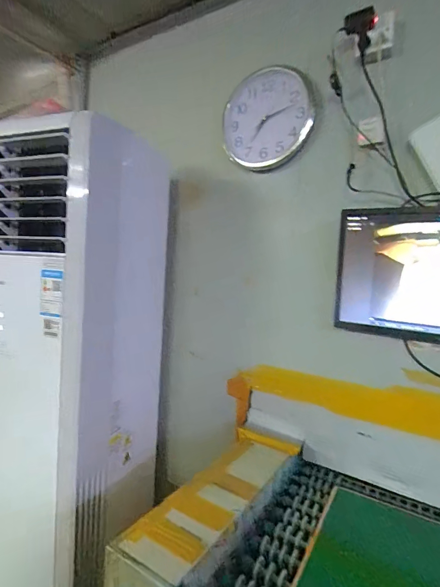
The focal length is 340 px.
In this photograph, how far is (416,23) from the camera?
72.5 centimetres

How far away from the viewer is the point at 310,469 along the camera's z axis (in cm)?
97.3

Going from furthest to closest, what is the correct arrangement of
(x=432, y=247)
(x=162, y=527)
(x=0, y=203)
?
(x=0, y=203) > (x=432, y=247) > (x=162, y=527)

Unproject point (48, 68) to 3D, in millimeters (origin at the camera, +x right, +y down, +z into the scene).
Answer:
(-691, -905, 1370)

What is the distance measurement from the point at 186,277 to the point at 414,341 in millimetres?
830

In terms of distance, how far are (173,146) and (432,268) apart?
3.125 feet

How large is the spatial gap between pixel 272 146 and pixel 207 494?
0.90 m

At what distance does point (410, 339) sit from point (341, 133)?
557 millimetres

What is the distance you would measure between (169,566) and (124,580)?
78mm

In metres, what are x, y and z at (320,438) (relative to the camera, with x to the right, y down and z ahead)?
(0.286, 0.411, 0.967)

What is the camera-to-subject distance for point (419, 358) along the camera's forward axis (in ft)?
2.67

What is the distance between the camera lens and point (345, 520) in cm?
86.3

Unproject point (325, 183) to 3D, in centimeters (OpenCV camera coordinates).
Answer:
(31.5, -32.7, 101.7)

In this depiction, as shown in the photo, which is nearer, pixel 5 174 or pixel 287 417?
pixel 5 174

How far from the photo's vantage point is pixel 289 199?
1.07 metres

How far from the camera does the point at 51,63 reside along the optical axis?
52.82 inches

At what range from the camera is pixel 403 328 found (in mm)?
789

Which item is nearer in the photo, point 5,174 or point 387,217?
point 387,217

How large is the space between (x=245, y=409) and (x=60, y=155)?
866 mm

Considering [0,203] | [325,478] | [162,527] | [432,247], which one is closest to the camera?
[162,527]

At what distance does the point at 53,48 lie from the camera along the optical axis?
4.091 ft

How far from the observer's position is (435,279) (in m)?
0.75

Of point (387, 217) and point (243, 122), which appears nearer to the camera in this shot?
point (387, 217)
